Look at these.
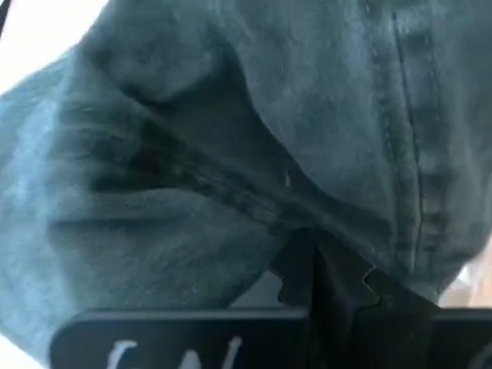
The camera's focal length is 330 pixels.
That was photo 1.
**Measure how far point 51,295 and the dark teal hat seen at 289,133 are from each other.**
8.0 cm.

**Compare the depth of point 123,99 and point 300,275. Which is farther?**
Point 123,99.

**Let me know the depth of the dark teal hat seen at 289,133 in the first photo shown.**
8.9 cm.

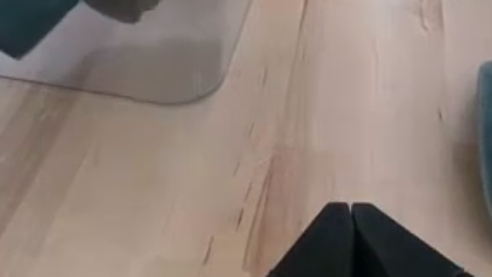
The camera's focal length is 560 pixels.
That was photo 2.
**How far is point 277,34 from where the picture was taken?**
34.5 cm.

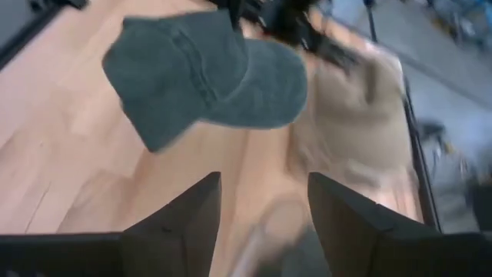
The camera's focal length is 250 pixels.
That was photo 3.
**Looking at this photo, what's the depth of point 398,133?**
38.2 cm.

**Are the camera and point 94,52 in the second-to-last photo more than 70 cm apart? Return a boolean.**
False

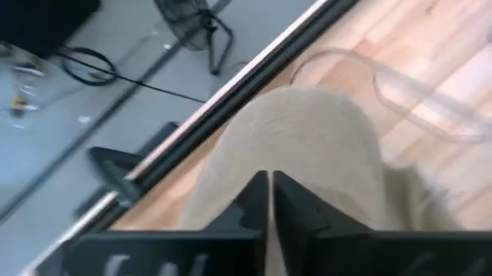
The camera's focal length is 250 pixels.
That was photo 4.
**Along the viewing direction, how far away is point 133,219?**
30.8 cm.

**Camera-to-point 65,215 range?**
145.2 cm.

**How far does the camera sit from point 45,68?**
179.6 cm.

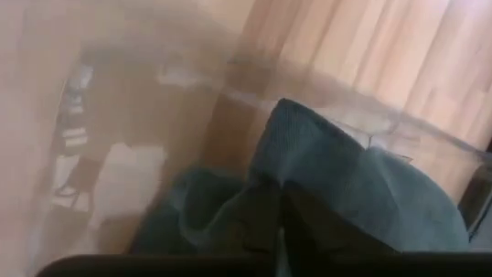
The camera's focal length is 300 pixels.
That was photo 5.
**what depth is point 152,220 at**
17.9 cm.

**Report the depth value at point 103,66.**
15.1 cm.

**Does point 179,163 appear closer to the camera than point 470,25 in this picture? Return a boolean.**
True

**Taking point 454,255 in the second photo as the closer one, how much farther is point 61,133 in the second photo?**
4.6 cm.

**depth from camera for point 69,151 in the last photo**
15.6 cm.

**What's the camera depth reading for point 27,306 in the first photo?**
10.3 cm.

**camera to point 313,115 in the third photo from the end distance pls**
39.8 cm.

